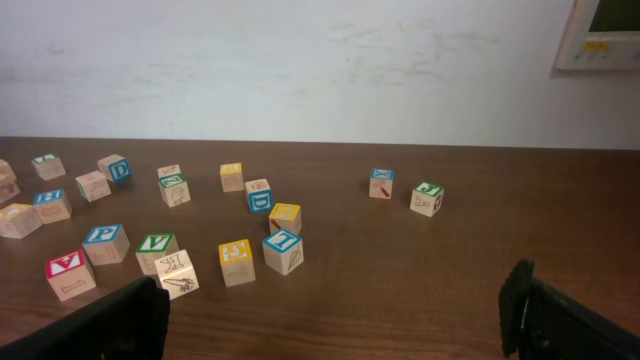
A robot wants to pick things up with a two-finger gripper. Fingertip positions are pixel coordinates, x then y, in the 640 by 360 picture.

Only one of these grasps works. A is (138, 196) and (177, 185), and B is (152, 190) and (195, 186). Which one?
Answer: B

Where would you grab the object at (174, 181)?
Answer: [[153, 195], [192, 184]]

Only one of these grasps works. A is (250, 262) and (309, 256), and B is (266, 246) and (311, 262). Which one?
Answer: B

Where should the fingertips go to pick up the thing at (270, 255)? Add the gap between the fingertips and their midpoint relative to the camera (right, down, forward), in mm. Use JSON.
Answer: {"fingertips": [[278, 277], [306, 249]], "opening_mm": 47, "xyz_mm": [-25, 87, 336]}

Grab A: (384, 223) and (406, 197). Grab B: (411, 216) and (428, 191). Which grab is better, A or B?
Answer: B

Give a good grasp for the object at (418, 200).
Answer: [[406, 197], [448, 211]]

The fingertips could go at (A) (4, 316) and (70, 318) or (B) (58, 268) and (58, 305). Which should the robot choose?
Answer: B

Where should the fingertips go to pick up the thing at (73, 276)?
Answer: [[41, 294], [104, 267]]

